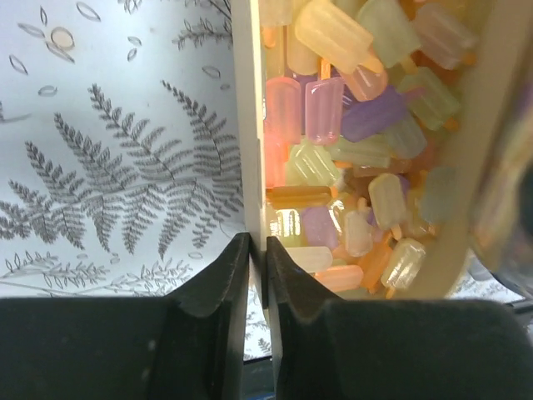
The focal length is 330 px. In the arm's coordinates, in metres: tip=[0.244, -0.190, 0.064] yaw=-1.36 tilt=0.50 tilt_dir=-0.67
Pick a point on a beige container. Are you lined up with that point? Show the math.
Beige container: pixel (505, 35)
Going straight down, the gripper lands at: (225, 193)
Offset right in the picture ~ 0.108 m
Offset up in the picture ~ 0.082 m
Picture right, in the arm's axes = (cos(yaw), sin(yaw)) = (cos(-1.36), sin(-1.36)) = (0.209, -0.978)
Picture up, in the arm's axes = (-sin(yaw), cos(yaw)) = (0.978, 0.209)
Move = offset right * picture right + offset up * picture up = 0.108 * (0.209, -0.978) + 0.082 * (0.978, 0.209) = (0.103, -0.088) m
Goal = tip + move = (0.244, -0.190) + (0.103, -0.088) = (0.347, -0.278) m
Length of the move = sqrt(0.103**2 + (-0.088)**2) = 0.135 m
Lined up (within 0.02 m)? 0.135 >= 0.02, so no
